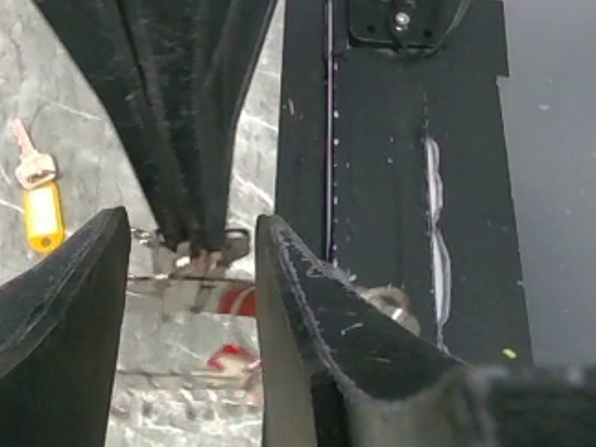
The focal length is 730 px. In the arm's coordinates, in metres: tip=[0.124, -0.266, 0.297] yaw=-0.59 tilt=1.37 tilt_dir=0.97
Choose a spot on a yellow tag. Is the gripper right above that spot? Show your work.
Yellow tag: pixel (43, 202)
Spot straight below the gripper: (191, 252)
Gap right in the picture ~ -0.101 m
Gap up in the picture ~ 0.125 m
Picture right, in the arm's axes = (cos(yaw), sin(yaw)) = (cos(-0.59), sin(-0.59)) = (0.831, -0.556)
Picture up, in the arm's axes = (-sin(yaw), cos(yaw)) = (0.556, 0.831)
Move = gap right * picture right + gap up * picture up = -0.101 * (0.831, -0.556) + 0.125 * (0.556, 0.831) = (-0.014, 0.160) m
Goal = tip + move = (0.124, -0.266) + (-0.014, 0.160) = (0.110, -0.106) m
Length of the move = sqrt((-0.014)**2 + 0.160**2) = 0.161 m
Lined up (within 0.02 m)? 0.161 >= 0.02, so no
